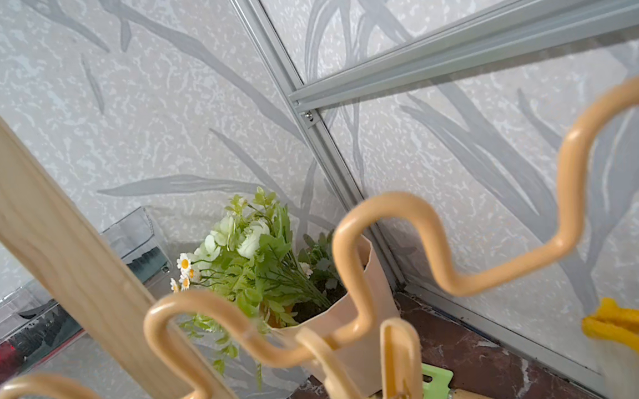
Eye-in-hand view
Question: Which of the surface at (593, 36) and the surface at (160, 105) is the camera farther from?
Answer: The surface at (160, 105).

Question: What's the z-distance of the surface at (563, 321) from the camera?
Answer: About 17.3 inches.

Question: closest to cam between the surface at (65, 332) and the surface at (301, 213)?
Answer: The surface at (65, 332).

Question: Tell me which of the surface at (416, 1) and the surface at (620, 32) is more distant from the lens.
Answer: The surface at (416, 1).

